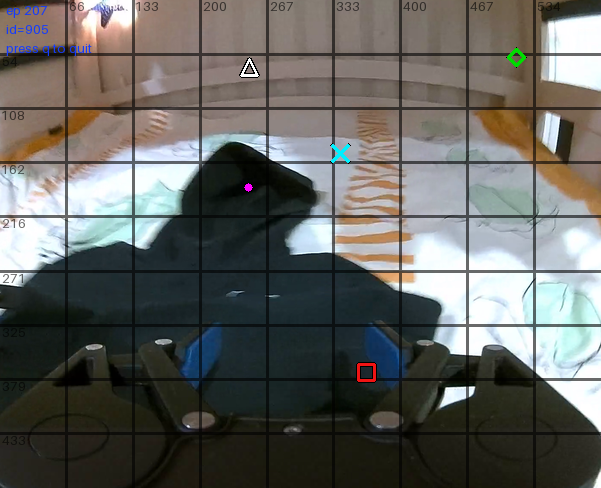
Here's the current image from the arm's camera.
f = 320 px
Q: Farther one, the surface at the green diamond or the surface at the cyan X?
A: the surface at the green diamond
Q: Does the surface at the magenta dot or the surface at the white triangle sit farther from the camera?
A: the surface at the white triangle
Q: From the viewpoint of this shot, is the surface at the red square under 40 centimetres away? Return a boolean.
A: true
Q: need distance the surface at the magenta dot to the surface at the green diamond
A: 109.4 centimetres
